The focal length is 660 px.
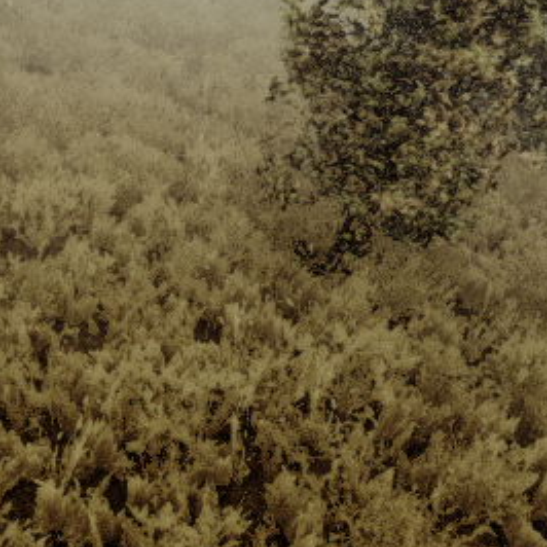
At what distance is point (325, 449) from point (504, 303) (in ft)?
9.36

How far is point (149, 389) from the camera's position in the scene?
13.0ft

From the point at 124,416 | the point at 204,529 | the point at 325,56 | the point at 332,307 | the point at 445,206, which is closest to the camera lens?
the point at 204,529

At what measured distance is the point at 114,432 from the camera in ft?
13.1

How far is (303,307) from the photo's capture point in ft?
19.2

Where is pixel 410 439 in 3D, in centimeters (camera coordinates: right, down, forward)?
(88, 112, 505)

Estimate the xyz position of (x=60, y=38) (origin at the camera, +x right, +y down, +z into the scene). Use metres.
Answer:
(-3.03, -3.38, 8.75)

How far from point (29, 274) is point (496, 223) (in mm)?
5019

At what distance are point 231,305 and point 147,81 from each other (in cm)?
479

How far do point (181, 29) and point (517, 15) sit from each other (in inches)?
313

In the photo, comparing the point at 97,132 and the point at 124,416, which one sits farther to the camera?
the point at 97,132

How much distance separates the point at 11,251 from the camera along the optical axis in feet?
18.0

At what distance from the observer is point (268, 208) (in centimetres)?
643

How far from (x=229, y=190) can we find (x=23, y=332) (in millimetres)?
3128

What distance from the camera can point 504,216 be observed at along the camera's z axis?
7.79 metres

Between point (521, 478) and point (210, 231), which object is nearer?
point (521, 478)

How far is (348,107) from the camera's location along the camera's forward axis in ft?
15.9

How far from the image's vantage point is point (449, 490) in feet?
14.8

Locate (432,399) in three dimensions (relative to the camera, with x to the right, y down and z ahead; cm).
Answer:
(110, 89, 532)

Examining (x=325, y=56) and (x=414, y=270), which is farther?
(x=414, y=270)

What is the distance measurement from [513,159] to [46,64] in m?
6.27

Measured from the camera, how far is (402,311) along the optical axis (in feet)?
19.9

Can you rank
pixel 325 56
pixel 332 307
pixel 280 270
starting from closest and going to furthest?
pixel 325 56 → pixel 332 307 → pixel 280 270
